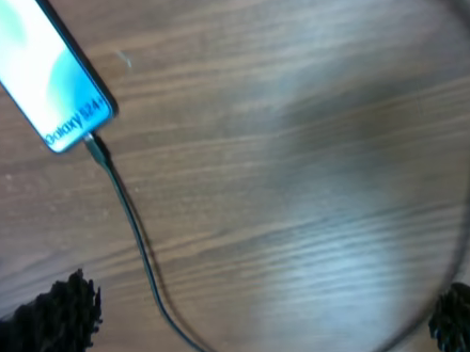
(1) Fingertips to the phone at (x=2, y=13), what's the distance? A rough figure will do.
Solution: 0.30 m
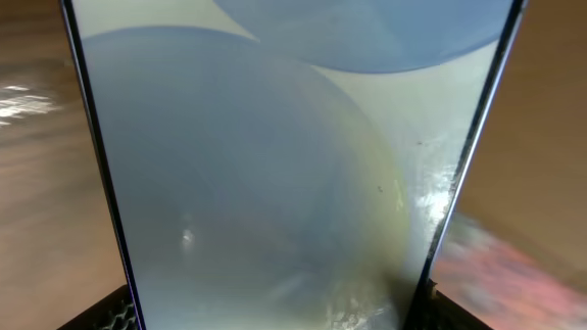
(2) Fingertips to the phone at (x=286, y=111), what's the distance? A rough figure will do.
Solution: 0.06 m
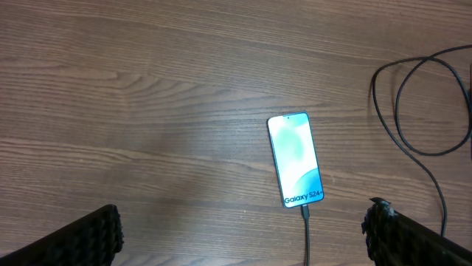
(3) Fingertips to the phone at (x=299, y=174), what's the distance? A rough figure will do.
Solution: 0.34 m
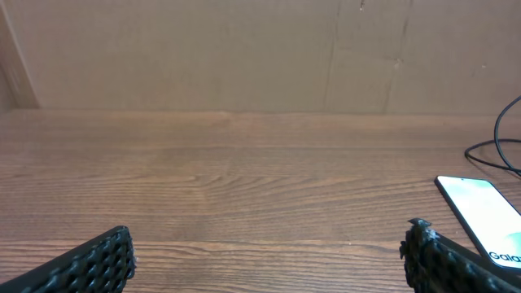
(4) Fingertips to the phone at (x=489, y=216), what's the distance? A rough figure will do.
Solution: 0.37 m
